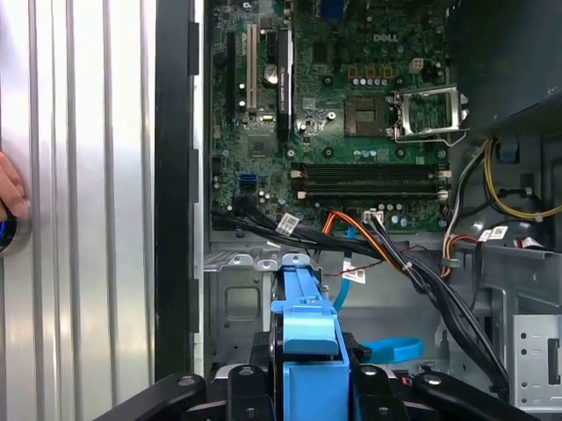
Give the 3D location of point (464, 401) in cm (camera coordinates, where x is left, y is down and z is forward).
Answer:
(-5.3, 5.3, 9.8)

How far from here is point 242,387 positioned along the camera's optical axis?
0.329 feet

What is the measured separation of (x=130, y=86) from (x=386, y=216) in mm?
308

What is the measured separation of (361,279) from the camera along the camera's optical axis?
317mm

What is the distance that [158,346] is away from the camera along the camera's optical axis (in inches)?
7.77

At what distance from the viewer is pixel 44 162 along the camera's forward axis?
1.229 ft

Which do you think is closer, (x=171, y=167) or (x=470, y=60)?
(x=171, y=167)

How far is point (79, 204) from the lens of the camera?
1.229 ft

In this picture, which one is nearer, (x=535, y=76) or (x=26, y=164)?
(x=535, y=76)

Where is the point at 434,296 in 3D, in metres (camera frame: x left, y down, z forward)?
(-0.132, 0.069, 0.294)

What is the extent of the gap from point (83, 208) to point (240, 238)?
174 millimetres

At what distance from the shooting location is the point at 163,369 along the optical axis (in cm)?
19.7

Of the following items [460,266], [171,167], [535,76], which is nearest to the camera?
[171,167]

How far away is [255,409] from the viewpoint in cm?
8.7

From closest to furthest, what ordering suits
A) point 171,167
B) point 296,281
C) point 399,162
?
point 296,281
point 171,167
point 399,162

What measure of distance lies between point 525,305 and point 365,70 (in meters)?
0.260

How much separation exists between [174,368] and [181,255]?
0.212ft

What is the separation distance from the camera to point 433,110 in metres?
0.364

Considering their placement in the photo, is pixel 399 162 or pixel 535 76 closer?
pixel 535 76

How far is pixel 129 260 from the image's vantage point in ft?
1.231

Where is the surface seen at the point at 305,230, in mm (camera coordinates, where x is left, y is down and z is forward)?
(-22, 13, 292)

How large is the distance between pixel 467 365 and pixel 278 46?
34.4 centimetres

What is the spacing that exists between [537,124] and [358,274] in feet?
0.669
